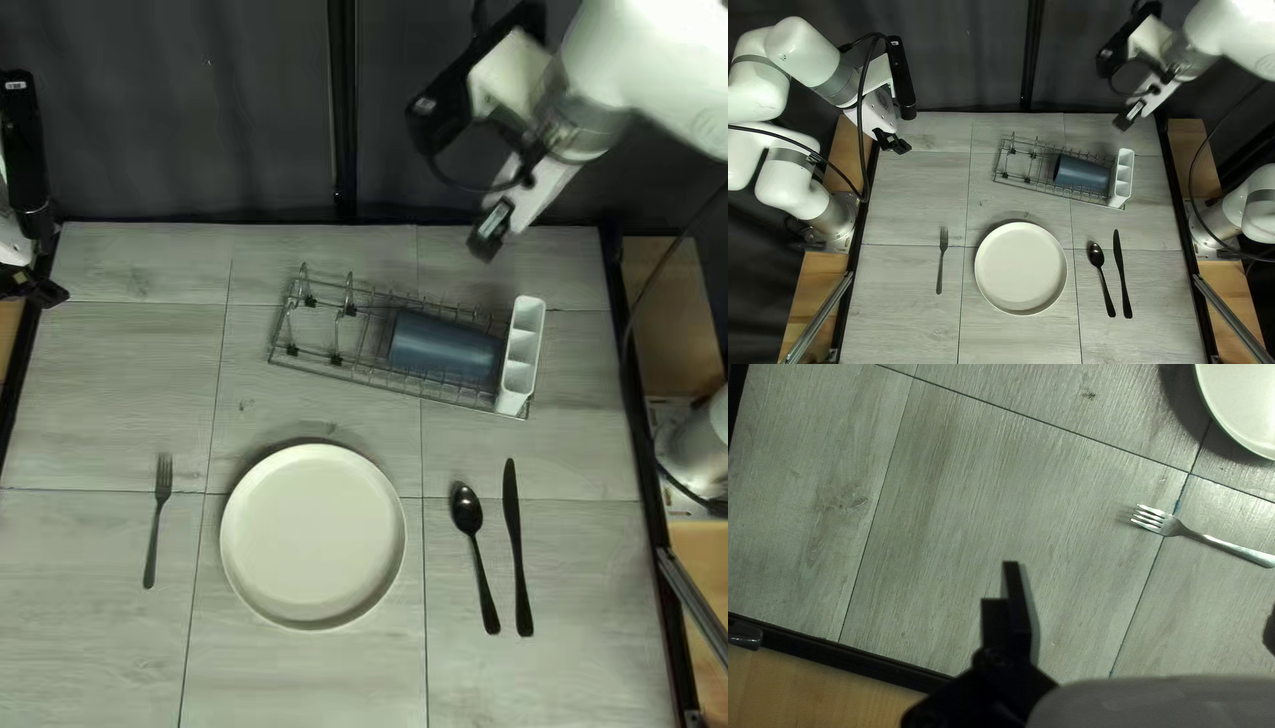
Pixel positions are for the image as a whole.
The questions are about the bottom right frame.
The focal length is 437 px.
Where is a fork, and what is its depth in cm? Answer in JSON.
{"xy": [1221, 542], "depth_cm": 47.8}
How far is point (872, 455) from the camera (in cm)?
45.0
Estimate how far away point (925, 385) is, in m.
0.440
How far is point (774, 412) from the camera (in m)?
0.439
